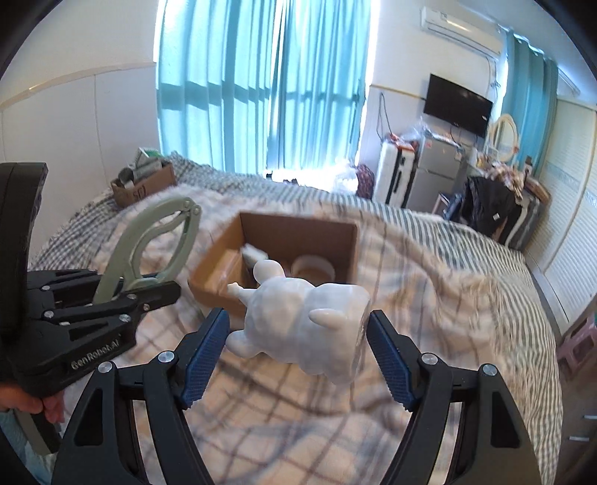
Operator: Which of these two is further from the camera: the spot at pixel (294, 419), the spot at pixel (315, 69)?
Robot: The spot at pixel (315, 69)
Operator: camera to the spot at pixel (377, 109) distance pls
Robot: 1.84 metres
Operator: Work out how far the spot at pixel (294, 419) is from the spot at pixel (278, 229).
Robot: 0.31 metres
